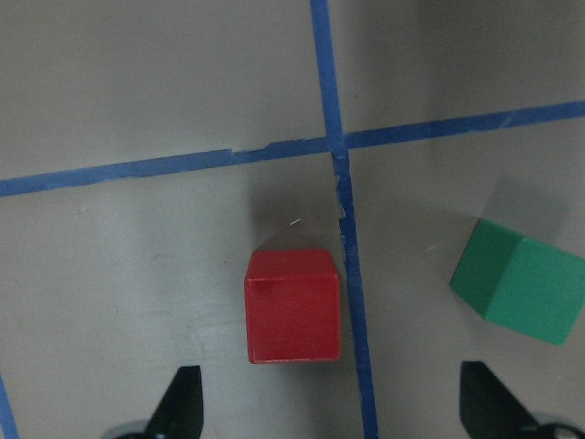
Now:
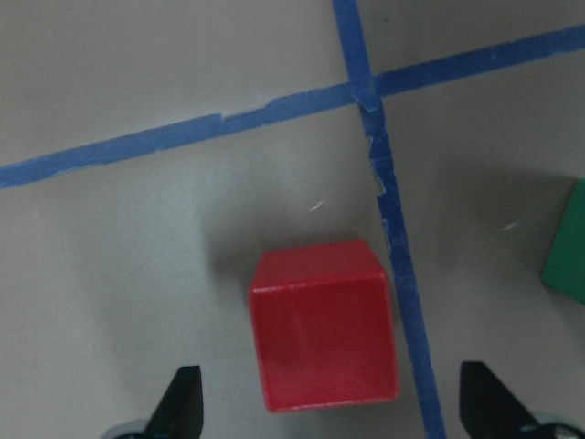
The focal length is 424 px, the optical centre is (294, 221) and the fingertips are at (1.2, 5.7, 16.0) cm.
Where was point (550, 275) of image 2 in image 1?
[456, 285]
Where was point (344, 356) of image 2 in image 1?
[305, 328]
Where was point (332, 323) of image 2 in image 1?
[298, 306]
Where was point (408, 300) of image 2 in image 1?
[355, 294]
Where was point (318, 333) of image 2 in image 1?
[288, 313]
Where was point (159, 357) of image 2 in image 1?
[169, 322]
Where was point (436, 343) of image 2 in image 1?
[372, 327]
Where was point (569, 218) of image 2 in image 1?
[470, 246]
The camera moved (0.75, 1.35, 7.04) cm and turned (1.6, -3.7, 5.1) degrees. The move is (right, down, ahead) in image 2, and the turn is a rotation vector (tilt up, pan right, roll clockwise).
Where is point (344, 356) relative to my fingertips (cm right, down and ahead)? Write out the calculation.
Match in image 1: (305, 328)
Lens distortion: small
Without the rotation = (305, 328) rotated by (-1.6, 3.7, -5.1) degrees = (343, 339)
Disparity in y = 339 - 356 = -17 px
Pixels from centre = 339 - 221 = 118 px
Depth = (focal length · move down - pixels from centre · move ahead) / disparity = (424 · 1.35 - 118 · 7.04) / (-17) = (572.4 - 830.72) / (-17) = -258.32 / (-17) = 15.2 cm
Right of the camera = (x - centre x) · depth / focal length = (344 - 294) · 15.2 / 424 = 1.8 cm
Down from the camera = (y - centre y) · depth / focal length = (356 - 221) · 15.2 / 424 = 4.8 cm
Offset = (right, down, depth) - fingertips = (1.8, 4.8, 15.2) - (1.2, 5.7, 16.0) = (0.6, -0.9, -0.8) cm
Would closing now pinch that exact spot? yes
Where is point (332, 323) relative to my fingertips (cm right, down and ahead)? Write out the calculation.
Match in image 1: (298, 306)
Lens distortion: small
Without the rotation = (298, 306) rotated by (-1.6, 3.7, -5.1) degrees = (334, 317)
Disparity in y = 317 - 323 = -6 px, too small to triangulate
Depth ≈ 14.4 cm
Right of the camera = (x - centre x) · depth / focal length = (332 - 294) · 14.4 / 424 = 1.3 cm
Down from the camera = (y - centre y) · depth / focal length = (323 - 221) · 14.4 / 424 = 3.5 cm
Offset = (right, down, depth) - fingertips = (1.3, 3.5, 14.4) - (1.2, 5.7, 16.0) = (0.1, -2.2, -1.6) cm
Would closing now pinch that exact spot? no
